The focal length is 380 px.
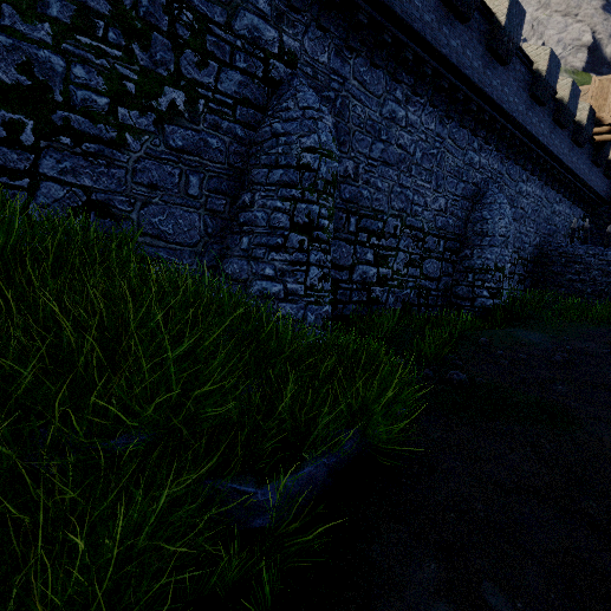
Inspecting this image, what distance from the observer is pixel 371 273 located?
39.9ft

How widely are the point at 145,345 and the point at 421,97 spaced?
12397mm

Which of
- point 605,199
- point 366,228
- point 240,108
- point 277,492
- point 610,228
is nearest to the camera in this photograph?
point 277,492

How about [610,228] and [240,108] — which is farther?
[610,228]

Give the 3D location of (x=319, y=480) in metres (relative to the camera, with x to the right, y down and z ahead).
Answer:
(0.16, 1.81, 4.02)

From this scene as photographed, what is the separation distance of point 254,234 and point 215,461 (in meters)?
5.79

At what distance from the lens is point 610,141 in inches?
814

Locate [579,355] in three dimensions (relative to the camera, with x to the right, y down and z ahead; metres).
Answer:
(7.39, 1.32, 9.84)

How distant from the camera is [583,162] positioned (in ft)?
67.6

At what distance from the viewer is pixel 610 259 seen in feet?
58.8

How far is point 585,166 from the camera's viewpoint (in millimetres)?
20967

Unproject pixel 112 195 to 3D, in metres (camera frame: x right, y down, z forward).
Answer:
(-3.59, -2.08, 7.21)

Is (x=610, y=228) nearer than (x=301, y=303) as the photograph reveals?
No

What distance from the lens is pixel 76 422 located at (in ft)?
8.66

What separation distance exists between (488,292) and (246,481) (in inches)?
551

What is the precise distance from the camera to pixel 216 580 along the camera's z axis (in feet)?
8.96

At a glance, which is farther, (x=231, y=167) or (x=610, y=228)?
(x=610, y=228)

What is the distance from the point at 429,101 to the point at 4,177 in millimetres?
11670

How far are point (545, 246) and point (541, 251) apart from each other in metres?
0.34

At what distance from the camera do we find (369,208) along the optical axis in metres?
11.4

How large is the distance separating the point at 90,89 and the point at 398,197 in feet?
28.8

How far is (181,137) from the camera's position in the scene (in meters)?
7.68

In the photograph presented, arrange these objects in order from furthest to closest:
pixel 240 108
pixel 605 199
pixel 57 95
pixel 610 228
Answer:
pixel 605 199 → pixel 610 228 → pixel 240 108 → pixel 57 95
